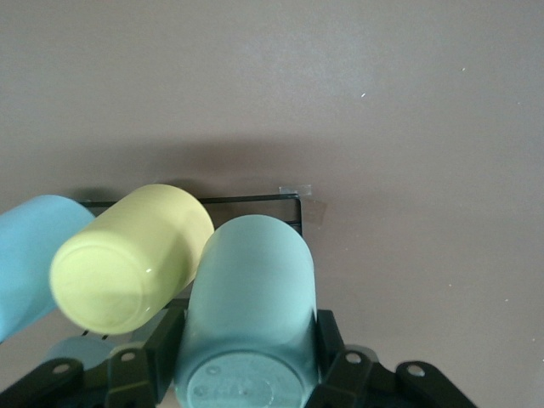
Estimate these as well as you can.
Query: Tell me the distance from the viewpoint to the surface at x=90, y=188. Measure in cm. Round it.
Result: 31 cm.
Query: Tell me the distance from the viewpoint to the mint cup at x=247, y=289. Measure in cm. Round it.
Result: 14 cm.
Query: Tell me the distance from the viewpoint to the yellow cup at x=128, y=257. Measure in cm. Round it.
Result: 16 cm.
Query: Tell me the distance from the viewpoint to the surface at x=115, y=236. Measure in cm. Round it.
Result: 16 cm.
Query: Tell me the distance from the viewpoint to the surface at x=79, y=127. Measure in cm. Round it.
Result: 30 cm.
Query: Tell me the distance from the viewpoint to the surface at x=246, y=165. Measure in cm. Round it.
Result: 31 cm.
